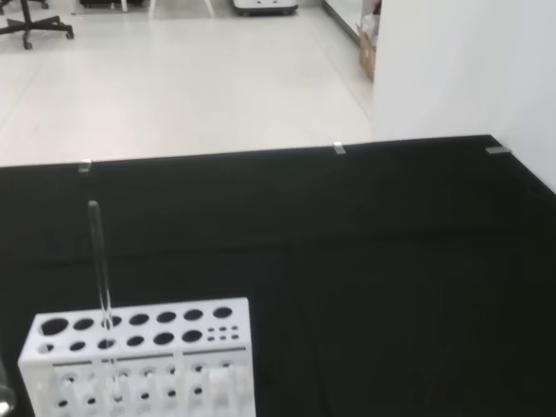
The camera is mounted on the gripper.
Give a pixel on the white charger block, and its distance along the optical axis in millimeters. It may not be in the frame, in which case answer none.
none
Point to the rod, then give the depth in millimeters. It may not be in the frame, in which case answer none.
<101, 273>, 559 mm
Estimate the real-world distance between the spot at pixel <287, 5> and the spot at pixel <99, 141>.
2616 mm.
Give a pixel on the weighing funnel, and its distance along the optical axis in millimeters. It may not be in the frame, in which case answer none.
none
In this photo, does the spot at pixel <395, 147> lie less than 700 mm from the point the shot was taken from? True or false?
False.
